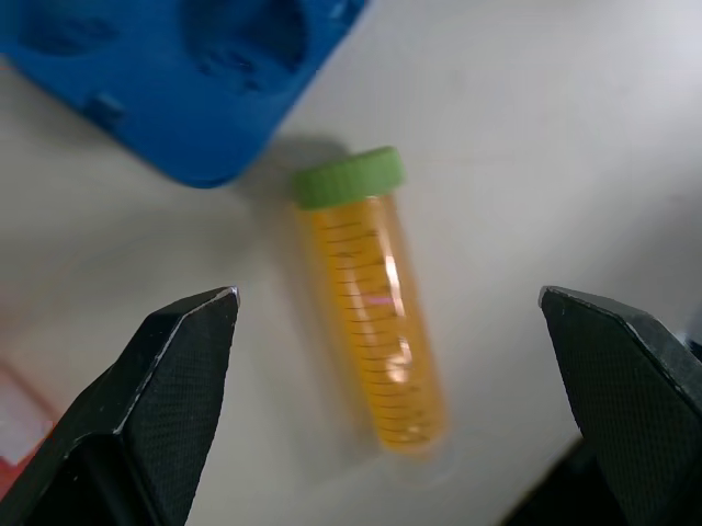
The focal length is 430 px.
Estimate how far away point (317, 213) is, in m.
0.14
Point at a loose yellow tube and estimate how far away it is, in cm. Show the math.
Position in the image: (373, 329)
Endpoints: (325, 310), (416, 295)
Size in pixels = sqrt((416 - 325)**2 + (310 - 295)**2) = 92 px
True size ~ 3.3 cm
Depth = focal length * true size / size in pixels = 430 * 3.3 / 92 = 15.4 cm
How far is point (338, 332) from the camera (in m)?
0.16
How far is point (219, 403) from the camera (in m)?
0.09
